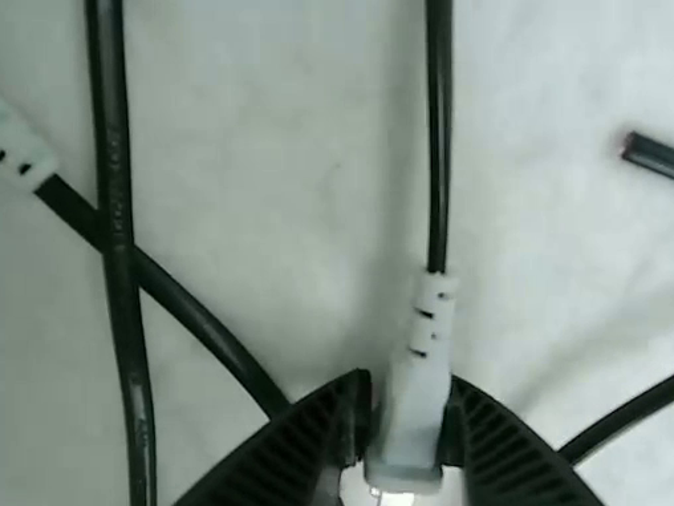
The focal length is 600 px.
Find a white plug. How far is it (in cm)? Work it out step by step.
Pixel: (401, 458)
Opposite edges: (382, 404), (444, 410)
Apparent size = √((444 − 382)² + (410 − 404)²) = 62 px
Real size ≈ 1.2 cm
Distance from the camera = focal length × real size / apparent size = 600 × 1.2 / 62 = 11.6 cm
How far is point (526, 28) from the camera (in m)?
0.10
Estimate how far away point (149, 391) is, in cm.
12.1
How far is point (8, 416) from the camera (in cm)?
12.5
